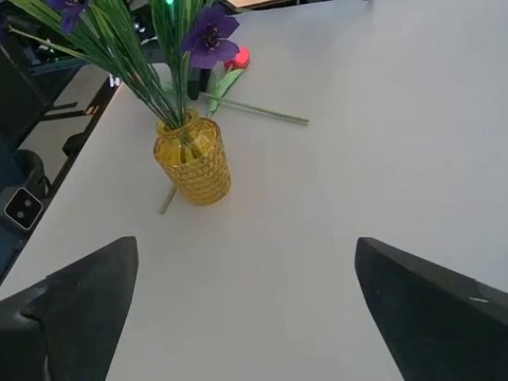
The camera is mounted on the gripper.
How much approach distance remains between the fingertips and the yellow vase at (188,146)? About 23.6 cm, forward only.
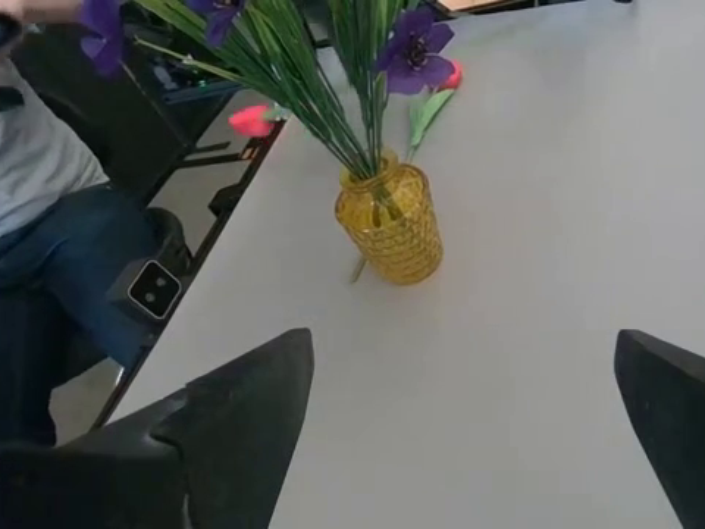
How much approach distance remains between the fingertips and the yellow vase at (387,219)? About 23.2 cm, forward only.
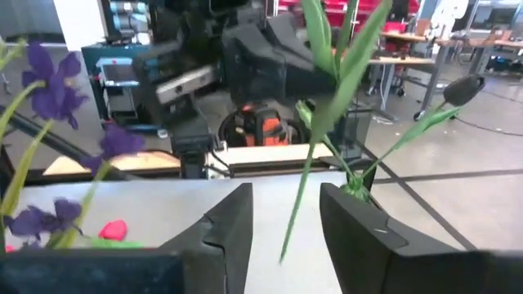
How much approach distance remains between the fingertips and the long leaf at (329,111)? About 9.5 cm, forward only.
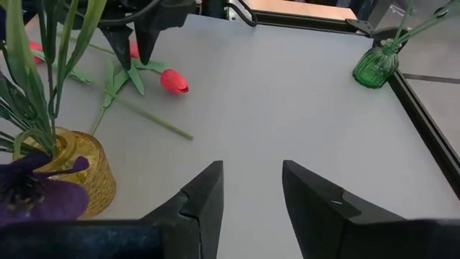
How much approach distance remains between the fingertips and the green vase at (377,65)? About 34.4 cm, forward only.
